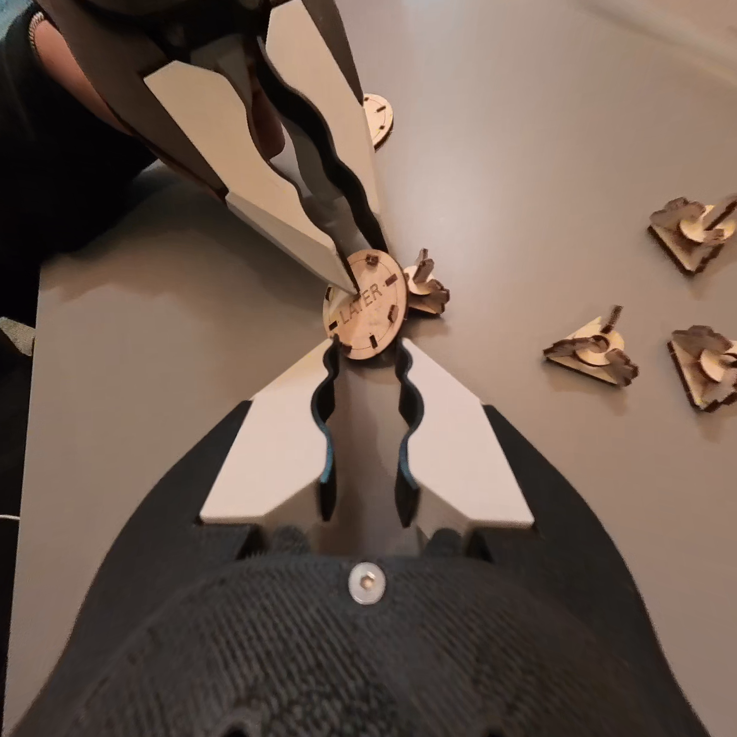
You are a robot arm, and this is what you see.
What's the camera depth reading for the spot at (x=421, y=96) in inches?
Around 7.9 in.
What's the camera depth reading for the spot at (x=536, y=407) in inches?
Around 5.2 in.
What's the camera depth reading for the spot at (x=654, y=33) in inches?
Around 6.6 in.
What's the camera depth reading for the spot at (x=619, y=298) in inches?
Around 5.4 in.
What's the camera depth reading for the spot at (x=489, y=358) in inches?
Around 5.7 in.
What's the camera depth reading for the spot at (x=469, y=141) in inches?
Around 7.1 in.
